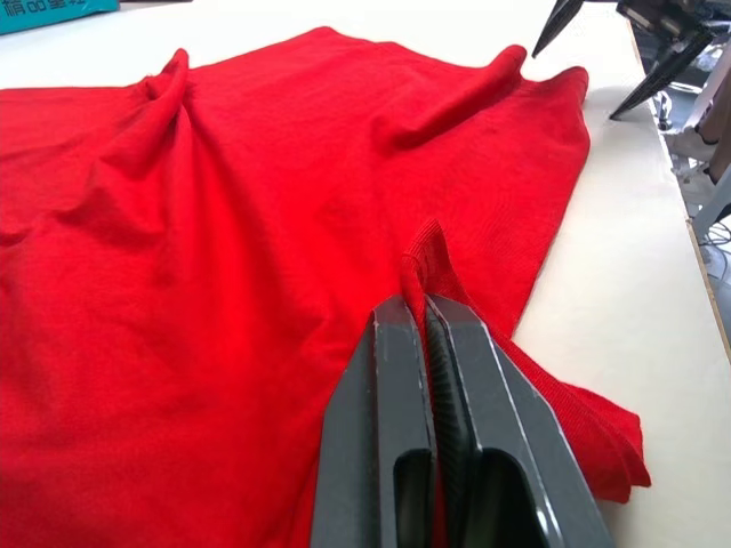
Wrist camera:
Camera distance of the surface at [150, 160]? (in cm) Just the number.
24
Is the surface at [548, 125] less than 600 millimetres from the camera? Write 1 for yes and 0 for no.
1
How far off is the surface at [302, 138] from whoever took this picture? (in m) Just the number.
0.26
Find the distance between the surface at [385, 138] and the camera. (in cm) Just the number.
25
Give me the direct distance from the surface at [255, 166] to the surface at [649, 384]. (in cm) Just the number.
20
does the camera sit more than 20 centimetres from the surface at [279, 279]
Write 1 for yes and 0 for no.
0
